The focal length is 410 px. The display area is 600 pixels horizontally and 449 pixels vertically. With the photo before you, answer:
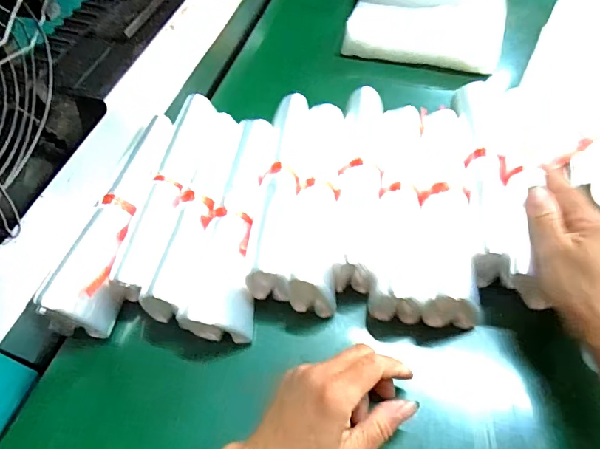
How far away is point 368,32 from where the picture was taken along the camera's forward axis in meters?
0.529

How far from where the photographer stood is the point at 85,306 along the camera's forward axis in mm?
332

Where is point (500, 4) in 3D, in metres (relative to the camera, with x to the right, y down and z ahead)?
(0.268, -0.294, 0.554)

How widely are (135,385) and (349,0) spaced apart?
555 millimetres

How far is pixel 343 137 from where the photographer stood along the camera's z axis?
0.410 metres

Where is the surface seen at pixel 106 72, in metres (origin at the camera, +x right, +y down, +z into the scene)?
(-0.205, -0.161, 0.440)

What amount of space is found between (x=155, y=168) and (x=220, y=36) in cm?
22.7

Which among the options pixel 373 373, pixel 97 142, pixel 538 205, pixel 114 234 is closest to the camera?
pixel 373 373

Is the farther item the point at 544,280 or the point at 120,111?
the point at 120,111

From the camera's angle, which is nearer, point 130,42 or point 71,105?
point 71,105

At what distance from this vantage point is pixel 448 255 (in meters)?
0.335

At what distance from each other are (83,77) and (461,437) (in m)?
0.464

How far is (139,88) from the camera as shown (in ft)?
1.417

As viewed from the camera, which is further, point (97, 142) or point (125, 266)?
point (97, 142)

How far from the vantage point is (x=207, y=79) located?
512mm

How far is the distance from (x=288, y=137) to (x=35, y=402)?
1.009 ft

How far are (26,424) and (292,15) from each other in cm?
55.2

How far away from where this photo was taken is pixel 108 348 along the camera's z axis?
1.202 ft

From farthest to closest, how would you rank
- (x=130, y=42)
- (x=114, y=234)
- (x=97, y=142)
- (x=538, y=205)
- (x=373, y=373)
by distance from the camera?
(x=130, y=42)
(x=97, y=142)
(x=114, y=234)
(x=538, y=205)
(x=373, y=373)

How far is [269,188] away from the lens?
1.207 feet

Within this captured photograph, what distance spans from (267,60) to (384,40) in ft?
0.505

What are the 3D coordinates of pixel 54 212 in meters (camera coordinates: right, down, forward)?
(-0.212, -0.011, 0.358)

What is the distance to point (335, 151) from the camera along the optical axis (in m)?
0.401
